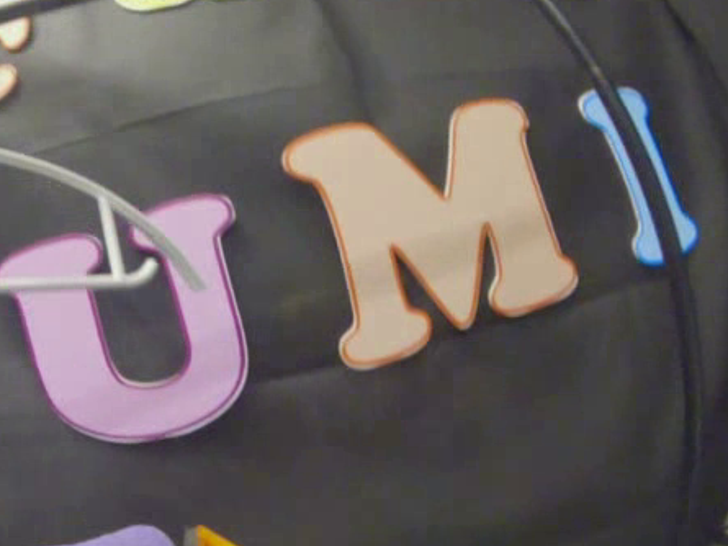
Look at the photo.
### Tell me how far it is between the surface at column 471, row 170 and the surface at column 431, row 149. No need to be exact.
0.06 m

### Which has the larger depth value, the surface at column 342, row 116 or the surface at column 251, row 525?
The surface at column 342, row 116

### Using depth, how far is the surface at column 251, row 525 from the surface at column 354, row 362? No need to be exact.
0.24 m

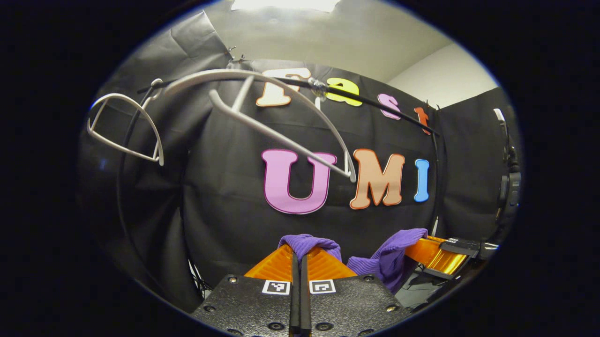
### Tell me how far it is between the surface at column 286, row 125 and the surface at column 286, row 192. No need to be exact.
0.31 m

### Using depth, how far is the surface at column 406, row 226 from the surface at column 332, row 118? No need to be exact.
0.72 m

